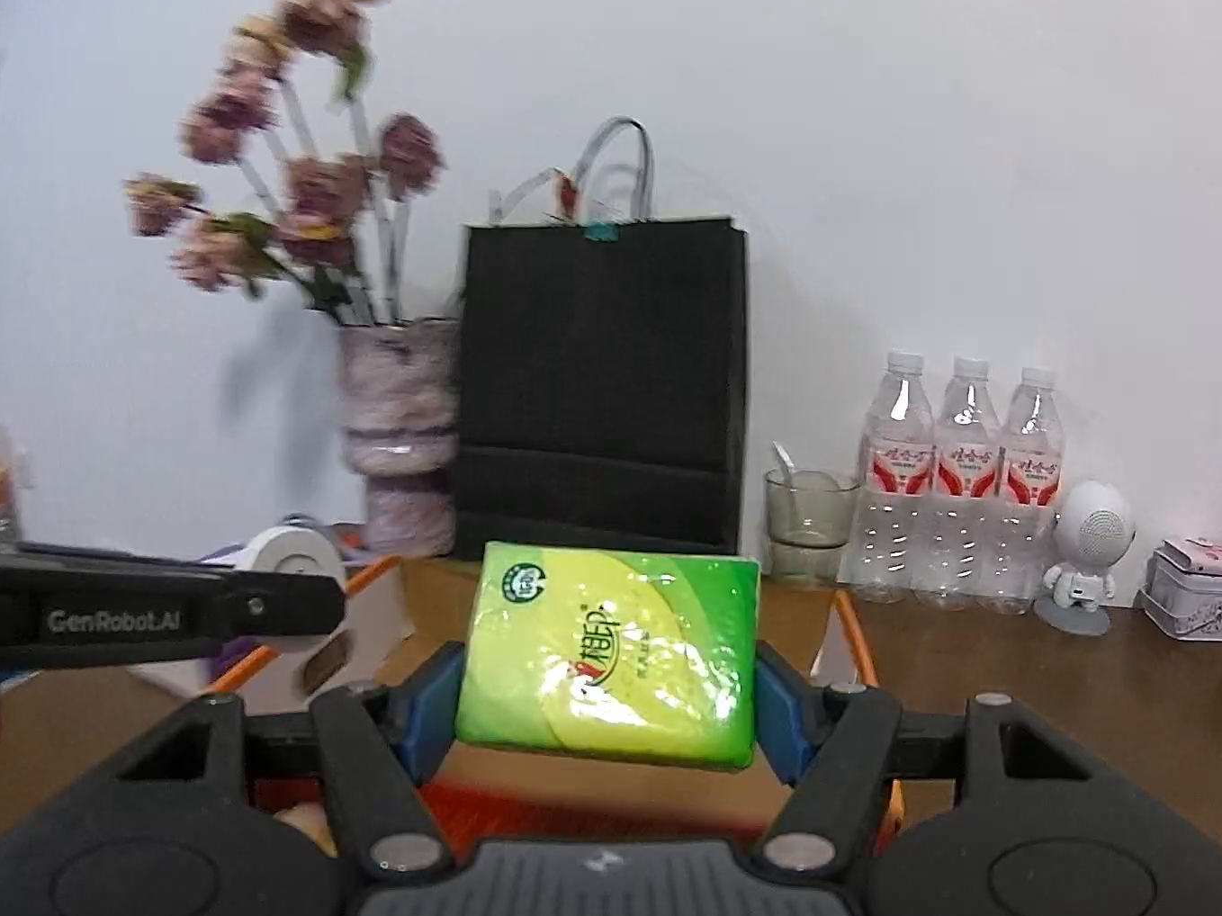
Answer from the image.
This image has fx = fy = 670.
breadth of the green tissue pack ... 5.6 cm
the green tissue pack camera distance ... 12.7 cm
